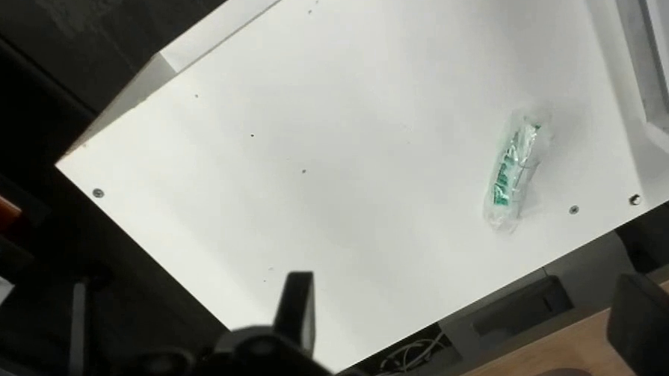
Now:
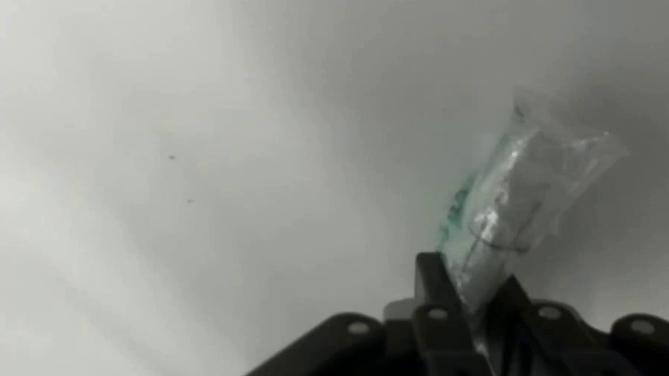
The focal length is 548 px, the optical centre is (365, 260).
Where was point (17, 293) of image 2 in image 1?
[342, 195]
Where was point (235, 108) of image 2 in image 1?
[437, 127]
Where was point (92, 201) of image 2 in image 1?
[378, 161]
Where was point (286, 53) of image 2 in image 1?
[459, 108]
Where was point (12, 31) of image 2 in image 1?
[365, 101]
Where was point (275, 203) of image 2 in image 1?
[446, 163]
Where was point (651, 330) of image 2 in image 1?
on the gripper
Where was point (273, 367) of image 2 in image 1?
on the gripper
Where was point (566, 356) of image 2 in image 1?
on the gripper
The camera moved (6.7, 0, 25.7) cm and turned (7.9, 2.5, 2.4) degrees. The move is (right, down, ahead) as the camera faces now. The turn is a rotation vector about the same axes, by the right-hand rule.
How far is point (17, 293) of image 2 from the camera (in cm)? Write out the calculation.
Same point in image 1: (342, 195)
Lens distortion: small
Without the rotation = (342, 195) rotated by (-7.9, -2.5, -2.4) degrees = (317, 272)
Parallax in x = 317 - 17 = 300 px
Pixels from centre = 317 - 365 = -48 px
Depth = (focal length · move right - pixels from centre · move ahead) / parallax = (548 · 6.7 - (-48) · 25.7) / 300 = (3671.6 - (-1233.6)) / 300 = 4905.2 / 300 = 16.4 cm
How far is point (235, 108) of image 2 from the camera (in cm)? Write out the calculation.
Same point in image 1: (437, 127)
Lens distortion: small
Without the rotation = (437, 127) rotated by (-7.9, -2.5, -2.4) degrees = (407, 203)
Parallax in x = 407 - 235 = 172 px
Pixels from centre = 407 - 365 = 42 px
Depth = (focal length · move right - pixels from centre · move ahead) / parallax = (548 · 6.7 - 42 · 25.7) / 172 = (3671.6 - 1079.4) / 172 = 2592.2 / 172 = 15.1 cm
